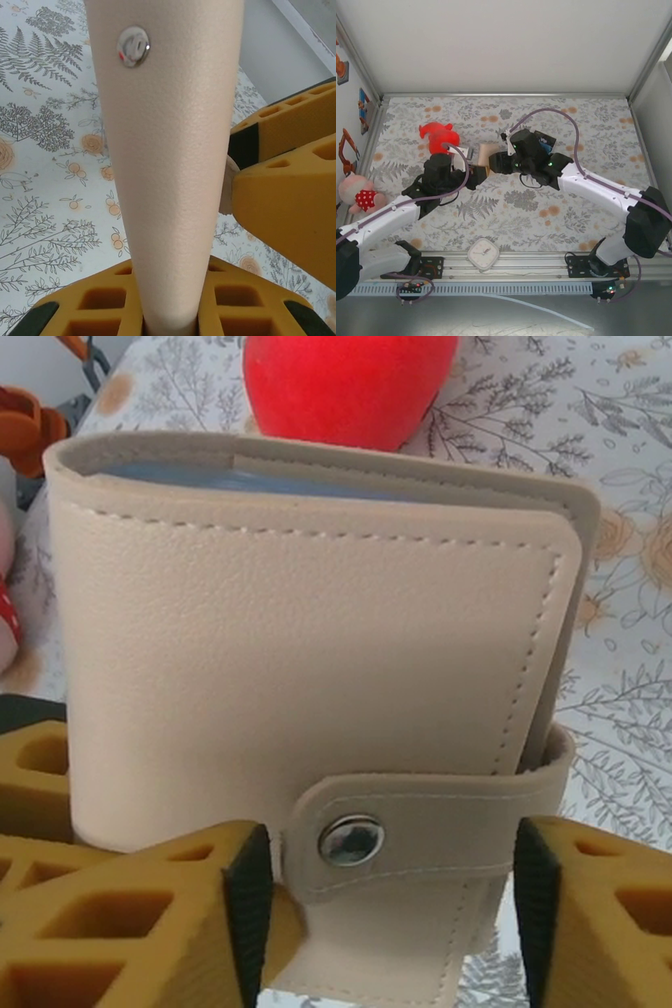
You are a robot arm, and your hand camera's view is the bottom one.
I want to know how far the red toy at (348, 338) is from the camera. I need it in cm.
28.3
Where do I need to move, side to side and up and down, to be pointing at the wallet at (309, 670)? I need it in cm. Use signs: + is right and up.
(-1.1, +3.0)
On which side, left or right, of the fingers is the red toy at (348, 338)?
left
